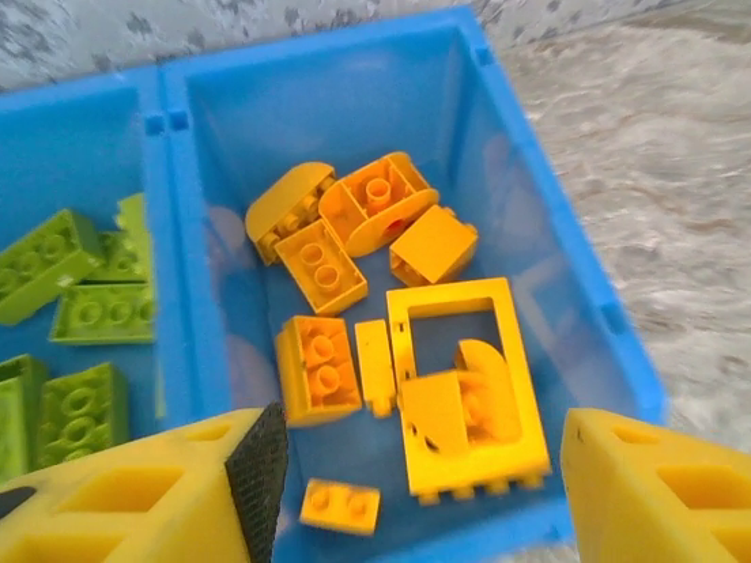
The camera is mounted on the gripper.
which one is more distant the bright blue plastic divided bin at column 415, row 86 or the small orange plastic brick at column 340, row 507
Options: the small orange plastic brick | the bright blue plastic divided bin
the bright blue plastic divided bin
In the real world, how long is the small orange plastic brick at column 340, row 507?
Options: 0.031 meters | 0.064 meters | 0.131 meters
0.031 meters
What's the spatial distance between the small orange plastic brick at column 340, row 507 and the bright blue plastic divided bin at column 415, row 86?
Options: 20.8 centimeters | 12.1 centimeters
20.8 centimeters
